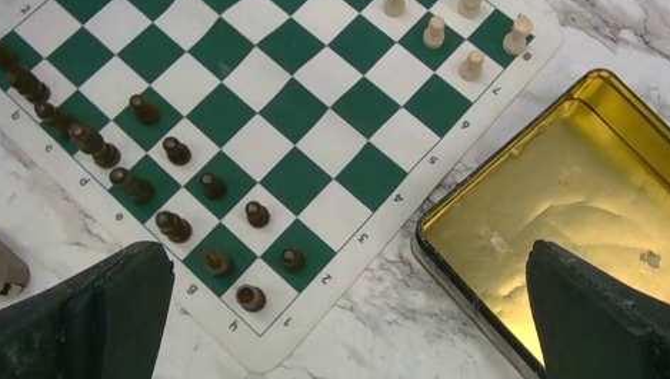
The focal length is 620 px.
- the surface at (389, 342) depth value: 16 in
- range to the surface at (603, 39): 18 in
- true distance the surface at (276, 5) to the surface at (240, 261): 8 in
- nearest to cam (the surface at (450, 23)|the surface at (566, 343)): the surface at (566, 343)
